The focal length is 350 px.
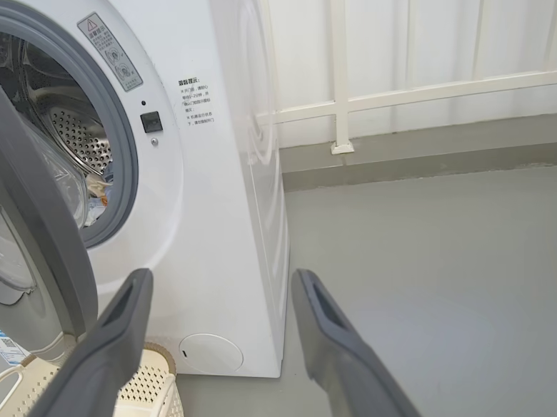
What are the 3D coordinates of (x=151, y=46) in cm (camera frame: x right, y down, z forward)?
(-12.2, -15.7, 32.8)

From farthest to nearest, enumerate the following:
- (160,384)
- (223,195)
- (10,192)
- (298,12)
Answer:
1. (298,12)
2. (160,384)
3. (223,195)
4. (10,192)

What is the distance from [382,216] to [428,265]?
23.2 cm

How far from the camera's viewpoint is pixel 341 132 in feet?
3.981

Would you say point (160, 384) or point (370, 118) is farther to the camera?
point (370, 118)

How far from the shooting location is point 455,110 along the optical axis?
126.7 centimetres

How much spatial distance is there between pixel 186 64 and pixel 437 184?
998mm

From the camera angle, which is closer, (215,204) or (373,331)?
(215,204)

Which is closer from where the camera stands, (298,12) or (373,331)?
(373,331)

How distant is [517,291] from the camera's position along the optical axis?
2.418 feet

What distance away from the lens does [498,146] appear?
1.166m

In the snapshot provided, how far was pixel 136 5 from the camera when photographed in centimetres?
31.0

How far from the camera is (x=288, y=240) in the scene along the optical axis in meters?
0.911

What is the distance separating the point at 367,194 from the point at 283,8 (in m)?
0.605

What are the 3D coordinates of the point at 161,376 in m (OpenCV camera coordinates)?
(-0.184, 0.267, 0.523)

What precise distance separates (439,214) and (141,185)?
2.720 feet

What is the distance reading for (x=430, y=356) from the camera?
62.1 centimetres

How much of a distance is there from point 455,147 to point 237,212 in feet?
3.229

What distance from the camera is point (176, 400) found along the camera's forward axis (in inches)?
17.80

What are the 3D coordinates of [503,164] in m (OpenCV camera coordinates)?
(0.662, -0.130, 1.185)

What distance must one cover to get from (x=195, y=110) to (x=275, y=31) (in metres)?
0.839

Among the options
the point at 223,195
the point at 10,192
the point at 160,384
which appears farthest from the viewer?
the point at 160,384

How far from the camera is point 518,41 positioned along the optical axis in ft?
3.663
